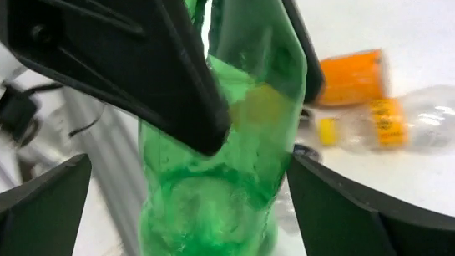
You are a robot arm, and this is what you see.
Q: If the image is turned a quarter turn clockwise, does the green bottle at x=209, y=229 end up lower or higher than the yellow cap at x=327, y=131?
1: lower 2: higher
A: 2: higher
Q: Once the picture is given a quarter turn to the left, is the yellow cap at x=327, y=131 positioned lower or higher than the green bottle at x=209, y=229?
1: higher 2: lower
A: 1: higher
